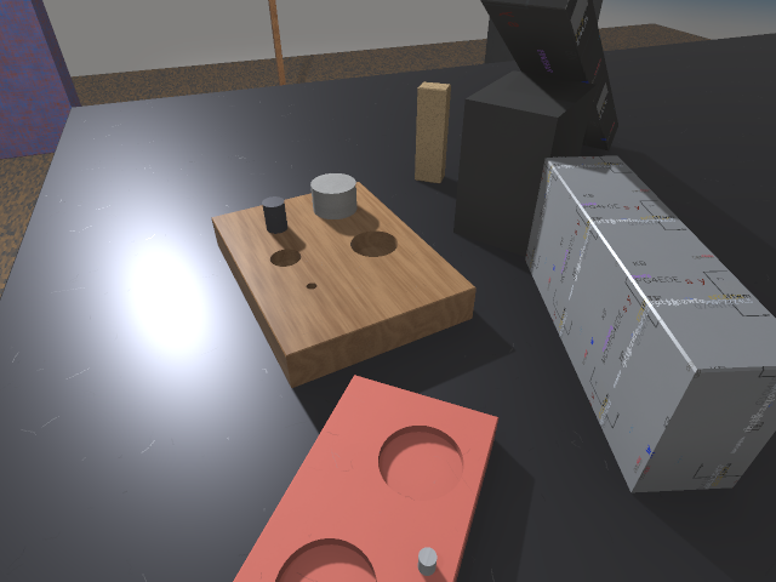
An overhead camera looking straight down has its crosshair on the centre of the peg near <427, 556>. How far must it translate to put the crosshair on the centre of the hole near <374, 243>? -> 18 cm
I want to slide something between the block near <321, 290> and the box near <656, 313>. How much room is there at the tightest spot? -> 4 cm
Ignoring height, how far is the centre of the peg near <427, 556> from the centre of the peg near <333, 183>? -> 22 cm
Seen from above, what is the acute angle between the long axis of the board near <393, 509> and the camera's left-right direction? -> 69 degrees
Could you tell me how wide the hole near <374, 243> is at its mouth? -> 3 cm
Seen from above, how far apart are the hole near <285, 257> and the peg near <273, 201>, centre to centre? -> 3 cm
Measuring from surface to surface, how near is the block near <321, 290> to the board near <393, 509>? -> 2 cm
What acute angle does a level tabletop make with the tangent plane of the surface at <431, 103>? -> 90 degrees
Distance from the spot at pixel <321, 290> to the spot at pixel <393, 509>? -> 12 cm
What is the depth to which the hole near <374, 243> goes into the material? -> 1 cm
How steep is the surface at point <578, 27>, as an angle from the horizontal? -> 89 degrees
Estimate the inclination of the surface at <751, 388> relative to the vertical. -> 0 degrees
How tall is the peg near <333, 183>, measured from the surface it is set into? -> 2 cm
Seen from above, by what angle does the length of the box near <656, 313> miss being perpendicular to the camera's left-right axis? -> 3 degrees
